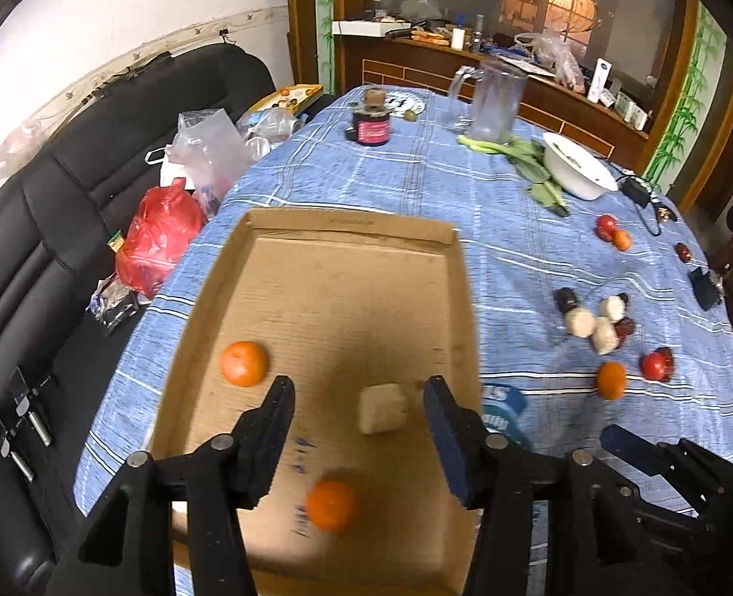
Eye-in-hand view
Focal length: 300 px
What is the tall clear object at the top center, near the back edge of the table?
A clear pitcher with a handle

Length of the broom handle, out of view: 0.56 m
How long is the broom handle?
The broom handle is 0.56 m long.

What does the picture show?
Black gripper fingers reach over a table with a blue cloth, where a shallow cardboard box holds two round orange items and a pale block, with other food items and containers around it.

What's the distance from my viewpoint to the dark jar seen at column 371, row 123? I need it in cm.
38.8 cm

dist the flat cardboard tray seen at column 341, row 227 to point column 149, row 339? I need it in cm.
21.1 cm

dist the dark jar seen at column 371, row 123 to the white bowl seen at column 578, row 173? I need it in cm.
31.5 cm

